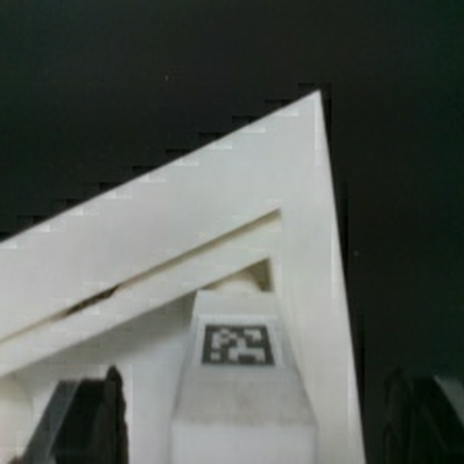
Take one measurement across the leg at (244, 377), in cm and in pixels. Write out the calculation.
True size ≈ 2.9 cm
Edge pixels: (181, 377), (299, 377)
Apparent size = 299 − 181 = 118 px
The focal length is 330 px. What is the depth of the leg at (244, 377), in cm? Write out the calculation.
Depth = focal length × true size ÷ apparent size = 330 × 2.9 ÷ 118 = 8.1 cm
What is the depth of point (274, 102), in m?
0.149
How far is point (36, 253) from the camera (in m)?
0.125
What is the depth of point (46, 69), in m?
0.146
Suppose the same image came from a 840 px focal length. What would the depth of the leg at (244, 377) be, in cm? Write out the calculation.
Depth = focal length × true size ÷ apparent size = 840 × 2.9 ÷ 118 = 20.6 cm
